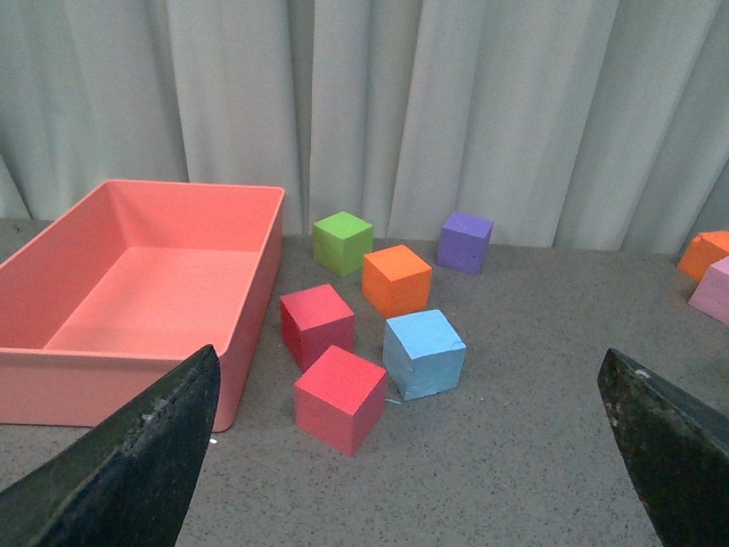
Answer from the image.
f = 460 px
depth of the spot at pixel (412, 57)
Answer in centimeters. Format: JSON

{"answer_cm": 59.6}

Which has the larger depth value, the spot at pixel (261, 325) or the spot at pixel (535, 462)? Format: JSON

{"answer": "spot at pixel (261, 325)"}

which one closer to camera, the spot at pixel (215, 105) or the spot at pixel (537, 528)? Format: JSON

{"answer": "spot at pixel (537, 528)"}

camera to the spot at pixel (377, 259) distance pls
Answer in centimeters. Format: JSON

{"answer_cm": 55.8}

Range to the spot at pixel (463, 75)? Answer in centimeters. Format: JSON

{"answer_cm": 58.8}

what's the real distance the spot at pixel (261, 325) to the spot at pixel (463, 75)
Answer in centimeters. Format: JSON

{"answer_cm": 40.7}

